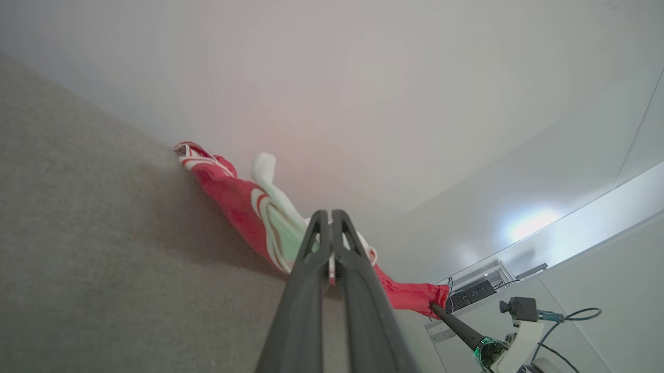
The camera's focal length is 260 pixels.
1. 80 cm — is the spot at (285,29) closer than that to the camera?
yep
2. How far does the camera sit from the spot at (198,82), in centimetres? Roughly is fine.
About 35 cm from the camera.
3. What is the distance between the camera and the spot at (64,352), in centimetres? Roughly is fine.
Its depth is about 11 cm.
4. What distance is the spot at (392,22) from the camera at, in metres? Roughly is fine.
It's about 0.36 m away.
